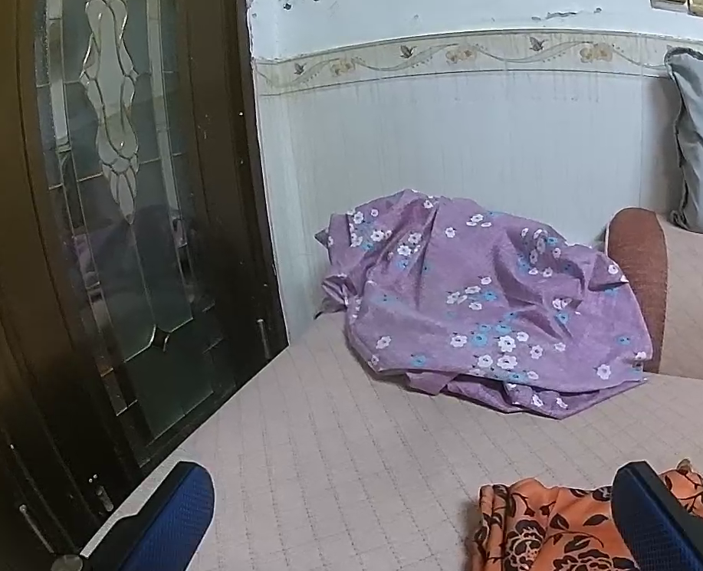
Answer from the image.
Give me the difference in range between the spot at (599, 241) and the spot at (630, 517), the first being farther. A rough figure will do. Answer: The spot at (599, 241) is farther by 0.86 m.
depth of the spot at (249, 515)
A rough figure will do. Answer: The camera is 0.47 m from the spot at (249, 515).
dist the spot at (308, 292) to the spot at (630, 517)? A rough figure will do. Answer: Around 1.31 m, point to point.
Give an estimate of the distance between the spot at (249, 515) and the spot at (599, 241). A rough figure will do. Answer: About 0.90 m apart.
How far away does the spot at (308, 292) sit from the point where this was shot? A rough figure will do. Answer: 1.38 m from the camera.
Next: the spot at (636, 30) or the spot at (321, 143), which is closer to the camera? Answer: The spot at (636, 30) is closer to the camera.
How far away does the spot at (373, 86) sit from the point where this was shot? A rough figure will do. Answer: Estimated at 1.09 m.
